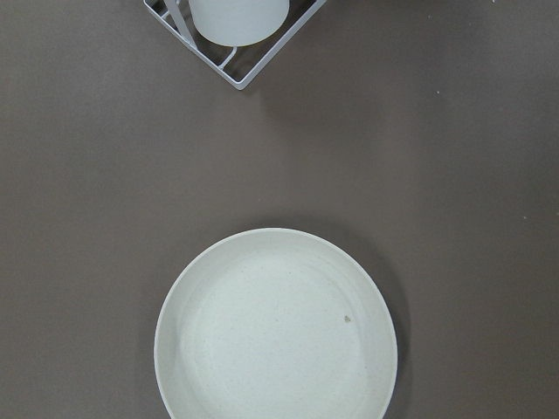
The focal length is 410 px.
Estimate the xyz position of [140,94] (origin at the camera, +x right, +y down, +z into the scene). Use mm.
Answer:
(-137, -115, 400)

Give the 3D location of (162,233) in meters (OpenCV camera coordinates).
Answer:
(-0.110, 0.020, 0.378)

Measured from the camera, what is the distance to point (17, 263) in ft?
1.249

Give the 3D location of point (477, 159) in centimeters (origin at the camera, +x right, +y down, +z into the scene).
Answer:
(18.2, -4.8, 37.4)

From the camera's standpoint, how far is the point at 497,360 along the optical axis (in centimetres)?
34.7

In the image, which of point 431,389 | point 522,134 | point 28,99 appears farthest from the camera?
point 28,99

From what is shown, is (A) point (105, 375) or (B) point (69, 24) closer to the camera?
(A) point (105, 375)

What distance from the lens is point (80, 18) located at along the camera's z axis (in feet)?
1.362

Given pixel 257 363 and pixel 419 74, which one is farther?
pixel 419 74

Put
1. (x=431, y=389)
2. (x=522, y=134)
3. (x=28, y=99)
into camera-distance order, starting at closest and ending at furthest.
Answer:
(x=431, y=389), (x=522, y=134), (x=28, y=99)

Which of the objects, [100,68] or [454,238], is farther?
[100,68]

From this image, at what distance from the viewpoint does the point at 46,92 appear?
1.329ft

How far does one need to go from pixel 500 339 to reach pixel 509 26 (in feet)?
0.964

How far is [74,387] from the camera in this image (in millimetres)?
362

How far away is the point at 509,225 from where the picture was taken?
14.31 inches

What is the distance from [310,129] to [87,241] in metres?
0.234

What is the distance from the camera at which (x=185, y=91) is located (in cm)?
39.8

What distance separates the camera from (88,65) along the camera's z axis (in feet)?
1.335

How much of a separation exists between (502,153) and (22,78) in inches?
18.65

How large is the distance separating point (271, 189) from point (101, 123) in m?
0.180

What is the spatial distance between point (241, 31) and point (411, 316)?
0.892 feet

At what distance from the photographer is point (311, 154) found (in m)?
0.382

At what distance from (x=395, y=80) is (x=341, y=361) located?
0.264 meters
